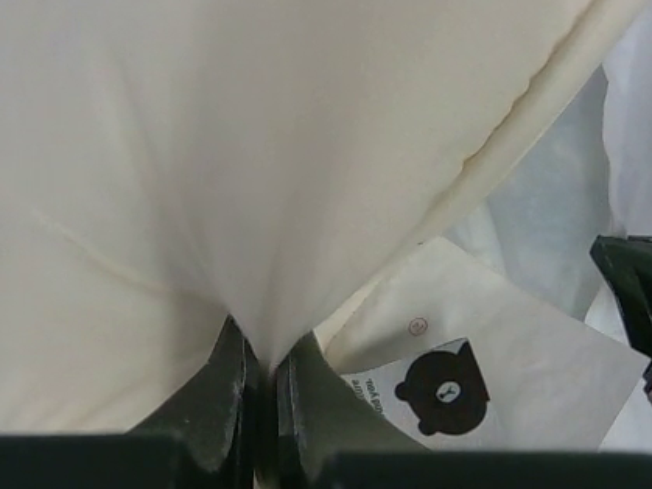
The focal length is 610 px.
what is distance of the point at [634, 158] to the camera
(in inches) 14.6 inches, roughly.
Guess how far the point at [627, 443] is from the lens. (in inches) Its depth is about 16.2 inches.
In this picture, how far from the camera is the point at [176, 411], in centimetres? About 8.3 centimetres from the camera.
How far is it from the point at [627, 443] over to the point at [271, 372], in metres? Roughly 0.389 metres.
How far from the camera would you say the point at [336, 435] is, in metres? Roughly 0.076 metres.
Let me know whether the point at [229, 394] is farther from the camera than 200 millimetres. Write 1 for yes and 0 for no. 0
